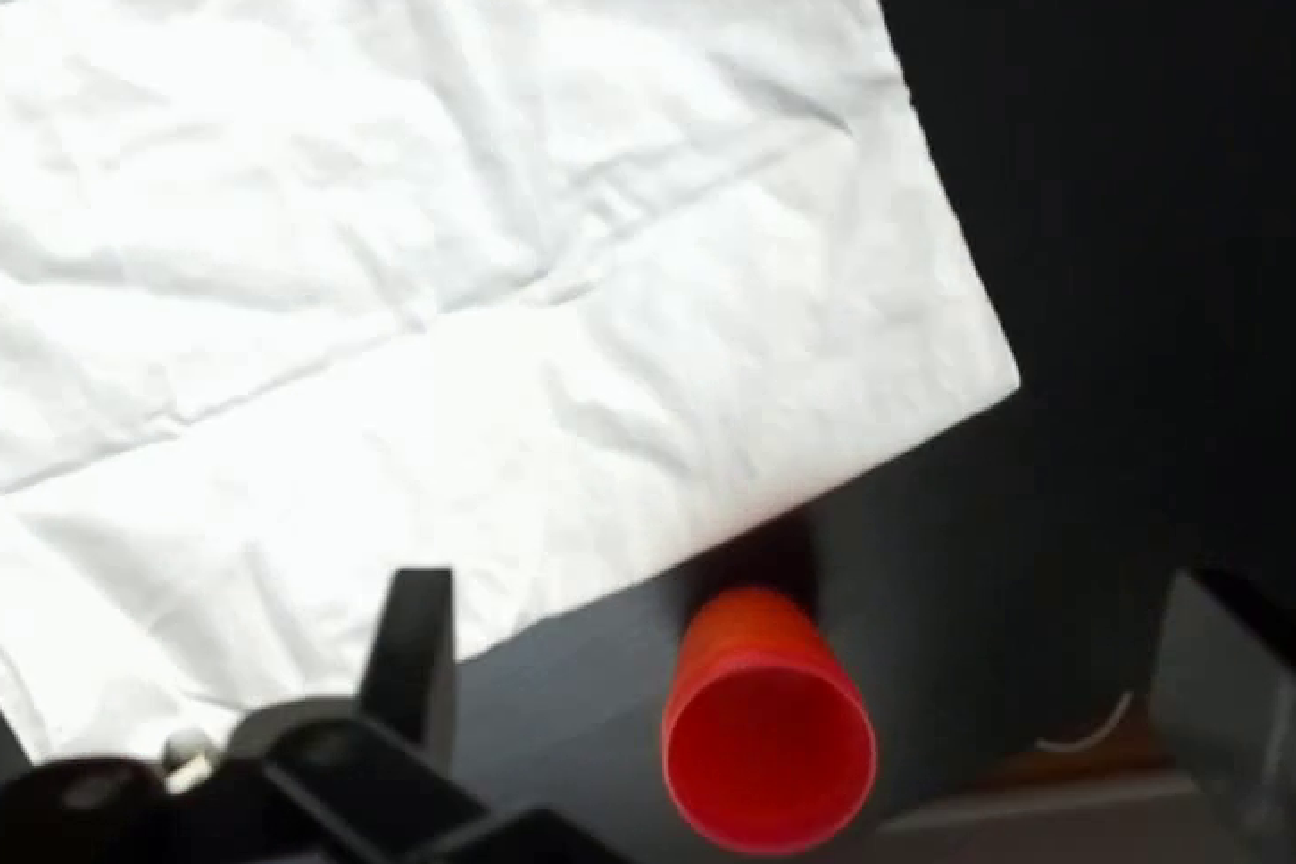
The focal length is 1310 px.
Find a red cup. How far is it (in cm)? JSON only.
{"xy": [766, 732], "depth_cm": 52.8}
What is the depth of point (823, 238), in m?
0.510
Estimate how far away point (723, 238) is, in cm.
51.1
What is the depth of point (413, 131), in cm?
50.5
